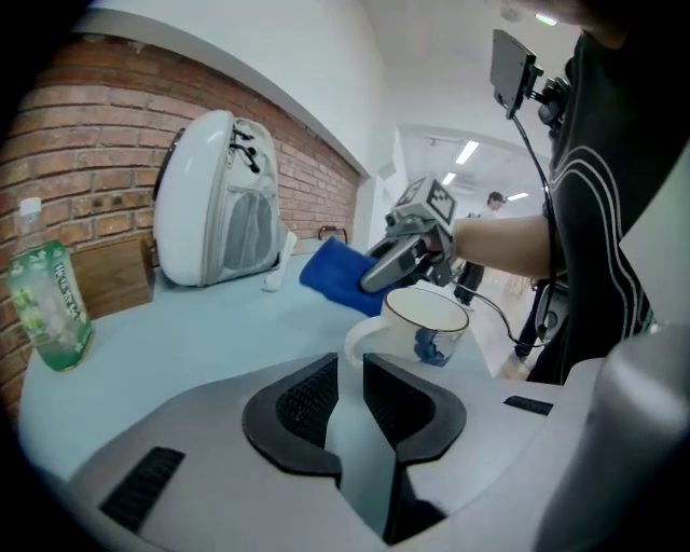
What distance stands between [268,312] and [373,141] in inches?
73.49

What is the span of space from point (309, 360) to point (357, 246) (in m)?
1.84

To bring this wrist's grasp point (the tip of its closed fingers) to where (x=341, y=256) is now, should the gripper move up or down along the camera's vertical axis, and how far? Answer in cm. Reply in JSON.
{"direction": "up", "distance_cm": 7.7}

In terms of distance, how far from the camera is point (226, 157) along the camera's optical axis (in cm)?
22.4

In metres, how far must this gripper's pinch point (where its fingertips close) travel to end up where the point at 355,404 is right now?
0.07

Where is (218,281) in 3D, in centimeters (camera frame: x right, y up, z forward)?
(-28.4, -1.4, 29.9)

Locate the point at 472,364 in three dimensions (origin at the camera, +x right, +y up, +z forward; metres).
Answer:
(0.169, -0.123, 0.175)

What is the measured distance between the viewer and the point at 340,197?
54.19 inches

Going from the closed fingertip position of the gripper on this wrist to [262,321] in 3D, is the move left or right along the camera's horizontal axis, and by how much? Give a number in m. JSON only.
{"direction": "left", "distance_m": 0.138}

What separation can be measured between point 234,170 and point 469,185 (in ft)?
19.98

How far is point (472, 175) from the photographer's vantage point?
3.47 metres

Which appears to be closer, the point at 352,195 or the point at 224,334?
the point at 224,334

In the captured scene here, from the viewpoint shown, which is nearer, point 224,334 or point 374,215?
point 224,334

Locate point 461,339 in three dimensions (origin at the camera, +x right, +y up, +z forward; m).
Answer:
(0.188, -0.107, 0.230)

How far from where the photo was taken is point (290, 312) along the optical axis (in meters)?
0.26

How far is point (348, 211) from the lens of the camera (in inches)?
63.85

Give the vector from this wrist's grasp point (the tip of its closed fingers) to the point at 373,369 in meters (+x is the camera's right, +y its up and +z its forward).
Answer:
(0.007, -0.003, -0.020)

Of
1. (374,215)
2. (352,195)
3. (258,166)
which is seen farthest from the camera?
(374,215)

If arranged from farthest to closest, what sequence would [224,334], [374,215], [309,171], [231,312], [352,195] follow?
[374,215]
[352,195]
[309,171]
[231,312]
[224,334]

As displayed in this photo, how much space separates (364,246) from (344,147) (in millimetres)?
1083

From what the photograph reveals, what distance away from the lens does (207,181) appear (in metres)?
0.21

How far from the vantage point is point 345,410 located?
123mm

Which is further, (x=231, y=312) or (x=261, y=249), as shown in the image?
(x=261, y=249)

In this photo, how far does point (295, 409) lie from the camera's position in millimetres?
64

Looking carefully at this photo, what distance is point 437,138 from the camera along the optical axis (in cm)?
243.7

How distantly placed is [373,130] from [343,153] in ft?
2.12

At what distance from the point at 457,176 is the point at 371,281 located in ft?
18.46
